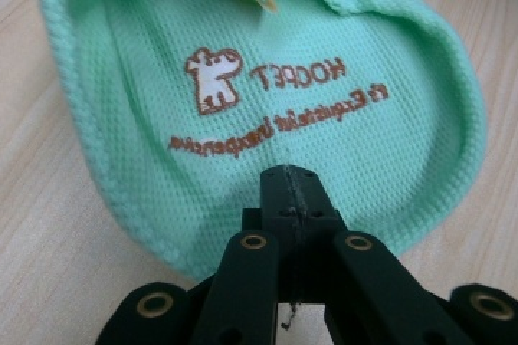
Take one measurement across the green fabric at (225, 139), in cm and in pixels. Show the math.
Real size ≈ 13.6 cm
Opposite edges: (81, 139), (484, 139)
Size in pixels = 484 - 81 = 403 px
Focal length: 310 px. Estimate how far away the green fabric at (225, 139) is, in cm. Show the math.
Depth = focal length · real size / size in pixels = 310 · 13.6 / 403 = 10.5 cm
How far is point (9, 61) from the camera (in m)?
0.11
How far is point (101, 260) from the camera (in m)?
0.10
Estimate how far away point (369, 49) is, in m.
0.12
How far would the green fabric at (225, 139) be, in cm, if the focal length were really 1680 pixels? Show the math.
Depth = focal length · real size / size in pixels = 1680 · 13.6 / 403 = 56.7 cm
